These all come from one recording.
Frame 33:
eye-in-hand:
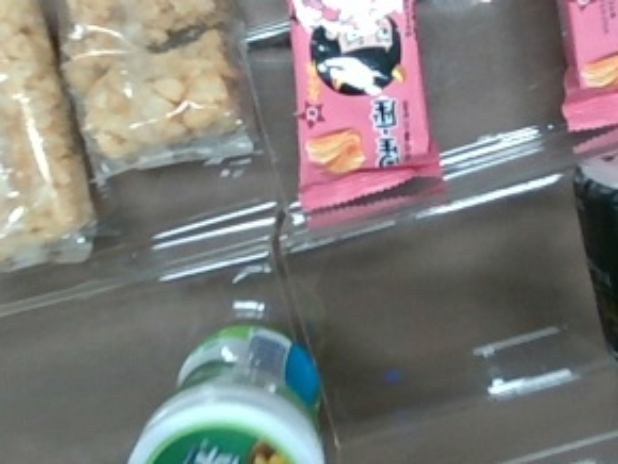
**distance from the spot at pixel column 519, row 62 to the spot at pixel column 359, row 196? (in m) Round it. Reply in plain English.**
The distance of the spot at pixel column 519, row 62 from the spot at pixel column 359, row 196 is about 0.10 m.

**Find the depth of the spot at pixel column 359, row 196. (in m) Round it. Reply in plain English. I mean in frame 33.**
The spot at pixel column 359, row 196 lies at roughly 0.33 m from the camera.

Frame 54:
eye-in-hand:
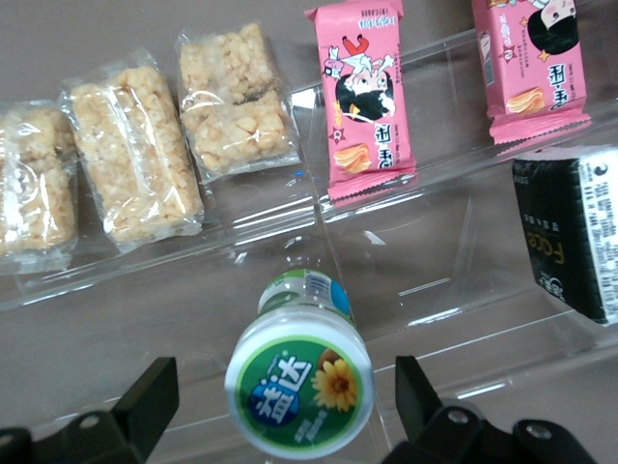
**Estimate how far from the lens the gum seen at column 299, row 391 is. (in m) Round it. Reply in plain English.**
The image puts the gum seen at column 299, row 391 at a depth of 0.13 m.

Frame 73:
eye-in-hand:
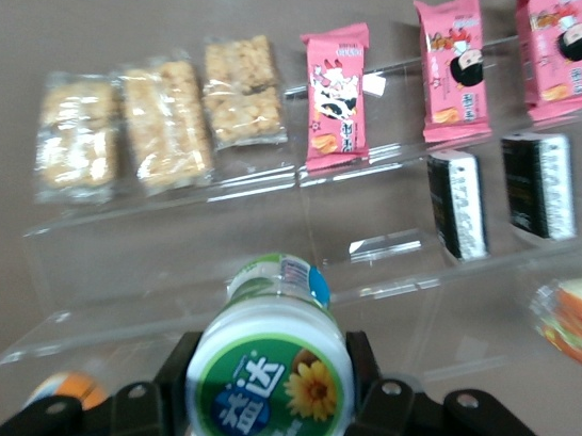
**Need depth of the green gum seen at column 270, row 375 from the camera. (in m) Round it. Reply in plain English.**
From the viewpoint of this photo, the green gum seen at column 270, row 375 is 0.12 m away.

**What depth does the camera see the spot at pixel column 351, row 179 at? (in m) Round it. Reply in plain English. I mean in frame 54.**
The spot at pixel column 351, row 179 sits 0.24 m from the camera.

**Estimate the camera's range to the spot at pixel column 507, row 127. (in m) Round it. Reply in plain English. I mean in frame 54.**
The distance from the camera to the spot at pixel column 507, row 127 is 0.23 m.

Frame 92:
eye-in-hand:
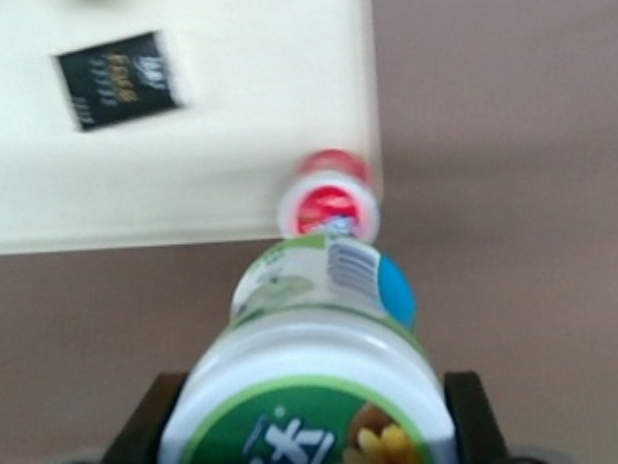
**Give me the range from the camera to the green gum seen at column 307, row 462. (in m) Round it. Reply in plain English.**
The green gum seen at column 307, row 462 sits 0.13 m from the camera.

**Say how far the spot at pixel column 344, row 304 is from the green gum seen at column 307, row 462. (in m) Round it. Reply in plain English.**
In the real scene, the spot at pixel column 344, row 304 and the green gum seen at column 307, row 462 are separated by 0.03 m, point to point.

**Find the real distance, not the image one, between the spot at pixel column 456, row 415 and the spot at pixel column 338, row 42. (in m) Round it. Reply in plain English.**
Going straight from the spot at pixel column 456, row 415 to the spot at pixel column 338, row 42 covers 0.40 m.

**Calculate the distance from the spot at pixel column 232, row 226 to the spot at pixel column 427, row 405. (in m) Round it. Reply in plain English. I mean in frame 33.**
The distance separating the spot at pixel column 232, row 226 and the spot at pixel column 427, row 405 is roughly 0.12 m.

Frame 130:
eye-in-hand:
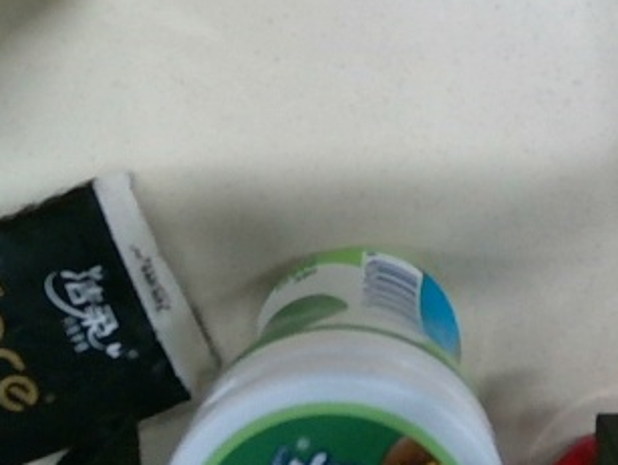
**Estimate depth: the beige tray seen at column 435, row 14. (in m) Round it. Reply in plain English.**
The distance from the camera to the beige tray seen at column 435, row 14 is 0.18 m.

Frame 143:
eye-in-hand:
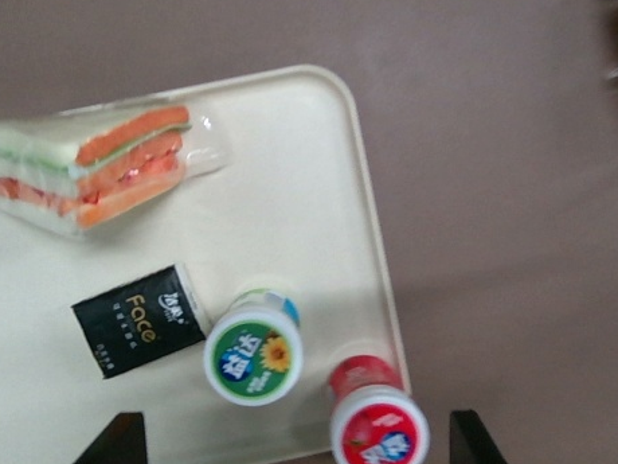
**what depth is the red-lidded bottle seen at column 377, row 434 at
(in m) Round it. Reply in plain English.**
The z-distance from the camera to the red-lidded bottle seen at column 377, row 434 is 0.29 m.

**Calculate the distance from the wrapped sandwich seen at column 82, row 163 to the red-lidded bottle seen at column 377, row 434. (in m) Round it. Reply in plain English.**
The distance of the wrapped sandwich seen at column 82, row 163 from the red-lidded bottle seen at column 377, row 434 is about 0.21 m.

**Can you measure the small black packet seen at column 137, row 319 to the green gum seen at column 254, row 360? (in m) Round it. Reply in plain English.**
Straight-line distance, the small black packet seen at column 137, row 319 to the green gum seen at column 254, row 360: 0.10 m.

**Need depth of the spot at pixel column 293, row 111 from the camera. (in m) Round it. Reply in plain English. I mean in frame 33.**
The depth at the spot at pixel column 293, row 111 is 0.36 m.

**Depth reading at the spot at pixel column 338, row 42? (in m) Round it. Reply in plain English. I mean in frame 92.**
The distance from the camera to the spot at pixel column 338, row 42 is 0.49 m.

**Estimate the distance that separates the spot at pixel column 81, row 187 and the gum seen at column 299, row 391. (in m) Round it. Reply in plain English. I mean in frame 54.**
The direct distance between the spot at pixel column 81, row 187 and the gum seen at column 299, row 391 works out to 0.23 m.

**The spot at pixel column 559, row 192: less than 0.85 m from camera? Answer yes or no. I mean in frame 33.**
yes

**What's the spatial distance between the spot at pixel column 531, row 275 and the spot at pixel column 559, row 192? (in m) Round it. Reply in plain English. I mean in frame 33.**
A string stretched from the spot at pixel column 531, row 275 to the spot at pixel column 559, row 192 would measure 0.04 m.

